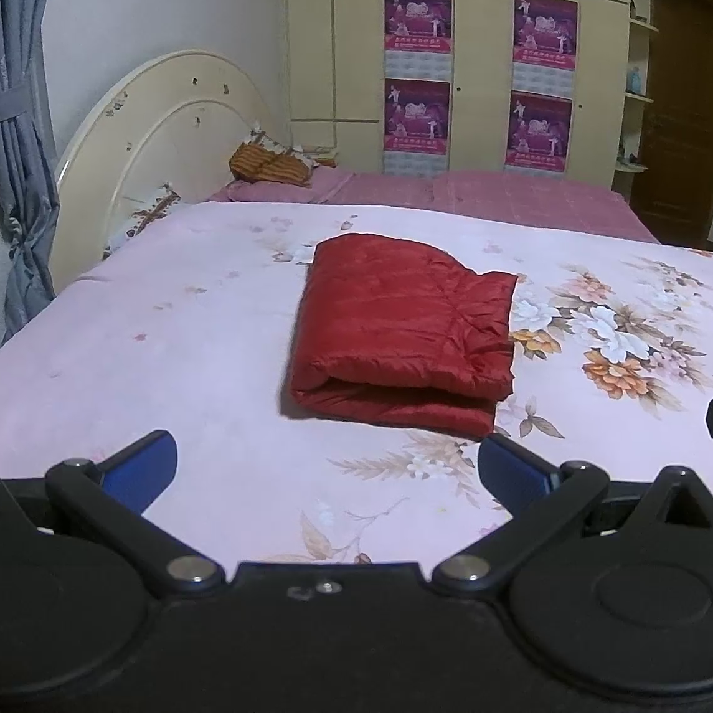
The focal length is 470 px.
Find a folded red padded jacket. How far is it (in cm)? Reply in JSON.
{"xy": [400, 334], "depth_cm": 46.5}
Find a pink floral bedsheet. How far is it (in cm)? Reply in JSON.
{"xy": [142, 352], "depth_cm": 54.3}
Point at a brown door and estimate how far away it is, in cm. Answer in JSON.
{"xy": [690, 109], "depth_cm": 229.3}
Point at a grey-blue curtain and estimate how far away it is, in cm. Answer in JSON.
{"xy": [8, 109], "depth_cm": 74.2}
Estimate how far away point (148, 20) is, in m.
1.242
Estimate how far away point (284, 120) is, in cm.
252.3
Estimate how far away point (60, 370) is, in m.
0.504
